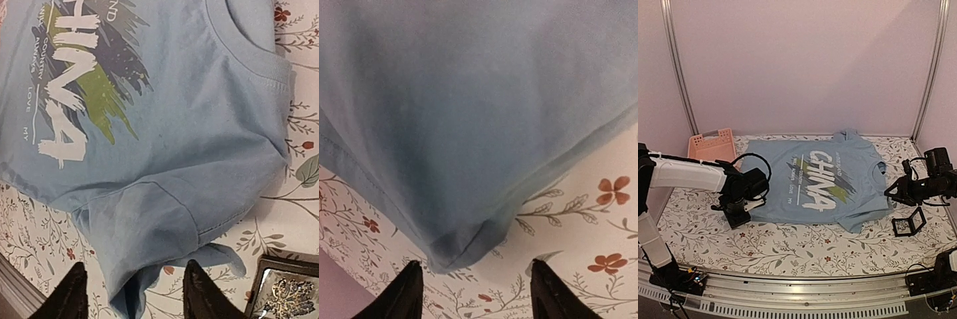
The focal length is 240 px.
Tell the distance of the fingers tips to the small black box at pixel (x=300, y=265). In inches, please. 4.9
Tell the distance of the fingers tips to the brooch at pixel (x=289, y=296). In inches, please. 5.0
